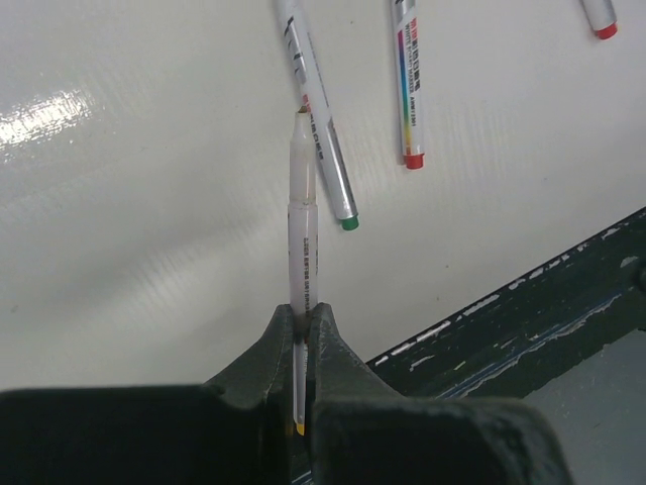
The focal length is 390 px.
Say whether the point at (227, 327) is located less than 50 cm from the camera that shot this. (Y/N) Y
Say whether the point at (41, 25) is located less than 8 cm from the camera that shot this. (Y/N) N
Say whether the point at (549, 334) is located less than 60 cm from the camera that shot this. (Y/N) Y
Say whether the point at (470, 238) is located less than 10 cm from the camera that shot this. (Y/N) N
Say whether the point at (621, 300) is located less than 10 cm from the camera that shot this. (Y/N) N
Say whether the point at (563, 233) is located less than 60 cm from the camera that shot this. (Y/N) Y
